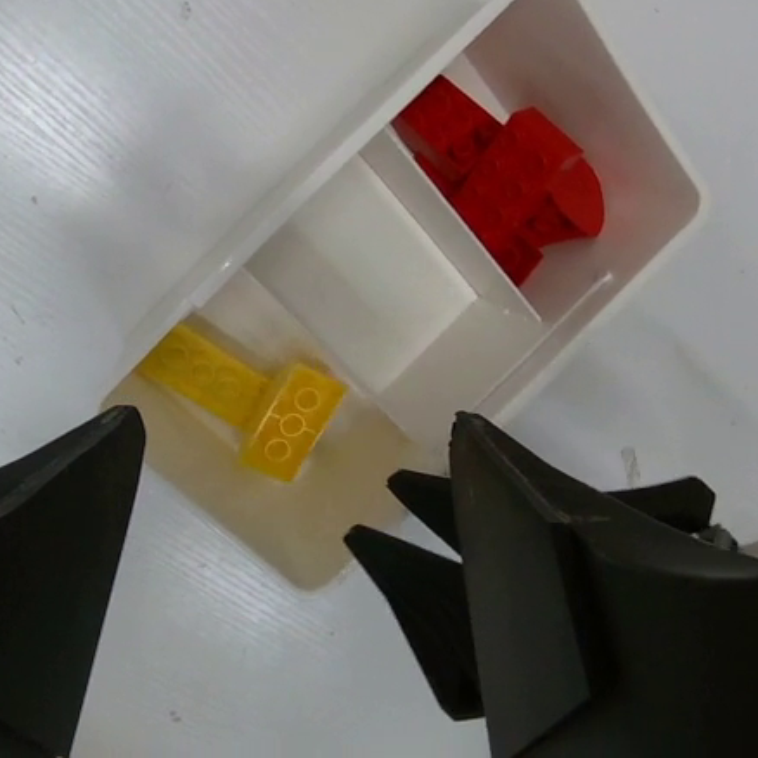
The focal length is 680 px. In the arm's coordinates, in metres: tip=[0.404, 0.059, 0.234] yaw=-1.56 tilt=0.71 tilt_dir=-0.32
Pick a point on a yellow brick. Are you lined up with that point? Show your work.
Yellow brick: pixel (298, 407)
Going straight down, the gripper lands at: (193, 290)
Error right in the image: about 0.047 m
Error up in the image: about -0.056 m
Image right, in the arm's axes = (cos(yaw), sin(yaw)) = (cos(-1.56), sin(-1.56)) = (0.011, -1.000)
Image up, in the arm's axes = (-sin(yaw), cos(yaw)) = (1.000, 0.011)
Move = error right * image right + error up * image up = 0.047 * (0.011, -1.000) + (-0.056) * (1.000, 0.011) = (-0.055, -0.048) m
Goal = tip + move = (0.404, 0.059) + (-0.055, -0.048) = (0.349, 0.011) m
Length of the move = sqrt((-0.055)^2 + (-0.048)^2) = 0.073 m
Lined up (within 0.02 m)? 0.073 >= 0.02, so no
